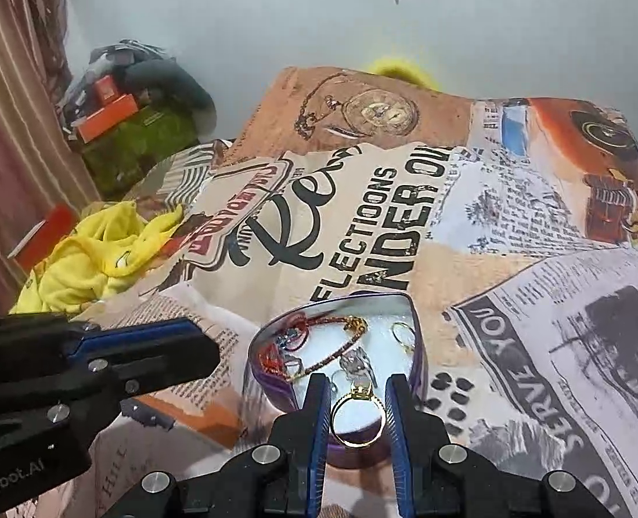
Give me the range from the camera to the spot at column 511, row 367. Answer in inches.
About 7.0 inches from the camera.
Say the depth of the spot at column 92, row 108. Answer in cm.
Somewhere near 124.1 centimeters.
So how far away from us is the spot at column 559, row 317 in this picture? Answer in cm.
19.2 centimeters.
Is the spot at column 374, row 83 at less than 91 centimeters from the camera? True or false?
true
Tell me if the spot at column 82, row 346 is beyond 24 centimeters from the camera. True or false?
false
